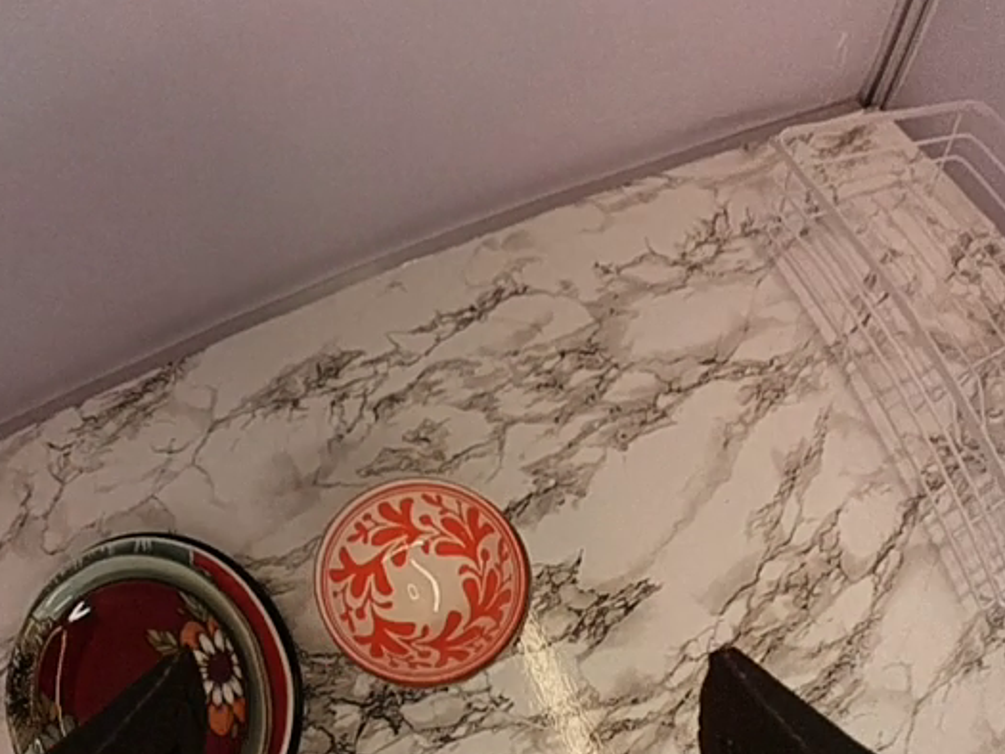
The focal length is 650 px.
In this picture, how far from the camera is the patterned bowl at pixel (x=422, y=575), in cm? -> The scene depth at the patterned bowl at pixel (x=422, y=575) is 38.1cm.
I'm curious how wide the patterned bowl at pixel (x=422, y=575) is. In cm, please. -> The real width of the patterned bowl at pixel (x=422, y=575) is roughly 11.6cm.
